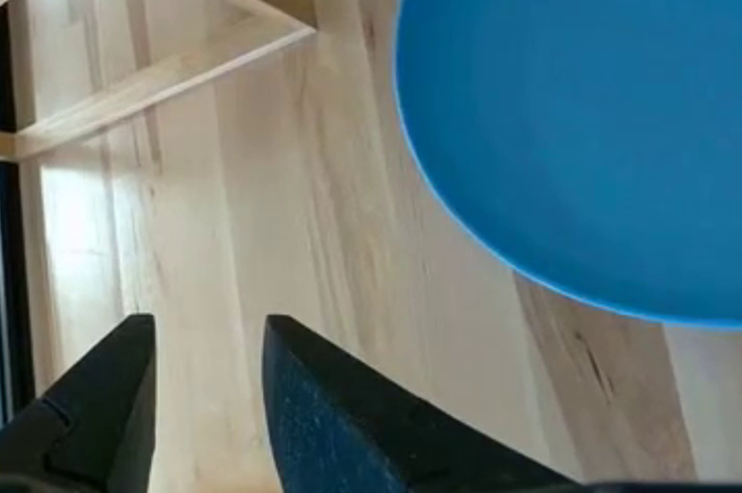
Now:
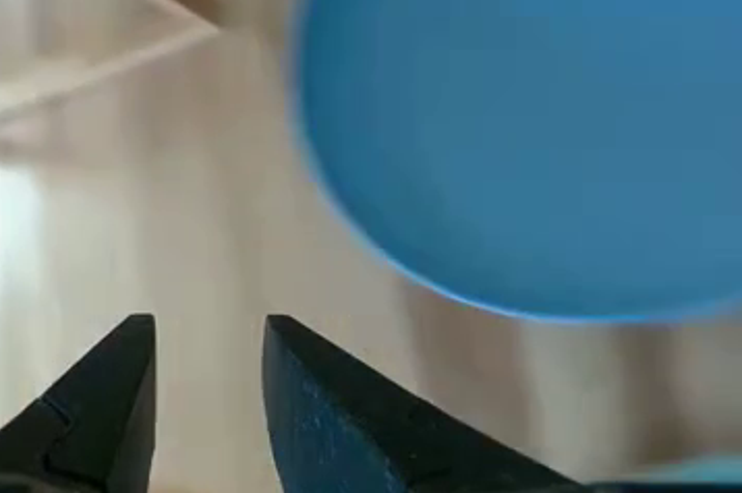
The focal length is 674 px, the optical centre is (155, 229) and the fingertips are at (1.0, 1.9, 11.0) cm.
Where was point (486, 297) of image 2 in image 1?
[609, 298]
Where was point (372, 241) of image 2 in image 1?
[482, 239]
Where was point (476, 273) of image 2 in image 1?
[601, 274]
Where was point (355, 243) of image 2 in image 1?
[468, 243]
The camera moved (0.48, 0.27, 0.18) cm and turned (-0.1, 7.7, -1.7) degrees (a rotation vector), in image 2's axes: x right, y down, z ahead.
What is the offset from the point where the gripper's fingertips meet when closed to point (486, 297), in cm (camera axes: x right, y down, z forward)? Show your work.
Same point in image 1: (609, 298)
Lens distortion: small
With the camera's turn undone = (609, 298) rotated by (0.1, -7.7, 1.7) degrees = (486, 303)
Parallax in y = 303 - 297 = 6 px, too small to triangulate
Depth: about 23.0 cm
Right of the camera = (x - centre x) * depth / focal length = (486 - 155) * 23.0 / 674 = 11.3 cm
Down from the camera = (y - centre y) * depth / focal length = (297 - 229) * 23.0 / 674 = 2.3 cm
From the fingertips = (right, down, depth) - fingertips = (11.3, 2.3, 23.0) - (1.0, 1.9, 11.0) = (10.3, 0.4, 12.0) cm
Between the fingers? no
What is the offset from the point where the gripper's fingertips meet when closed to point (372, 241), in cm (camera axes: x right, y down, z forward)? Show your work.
Same point in image 1: (482, 239)
Lens distortion: small
With the camera's turn undone = (482, 239) rotated by (0.1, -7.7, 1.7) degrees = (376, 245)
Parallax in x = 376 - 372 = 4 px, too small to triangulate
Depth: about 25.2 cm
Right of the camera = (x - centre x) * depth / focal length = (372 - 155) * 25.2 / 674 = 8.1 cm
Down from the camera = (y - centre y) * depth / focal length = (241 - 229) * 25.2 / 674 = 0.4 cm
From the fingertips = (right, down, depth) - fingertips = (8.1, 0.4, 25.2) - (1.0, 1.9, 11.0) = (7.1, -1.5, 14.2) cm
Between the fingers? no
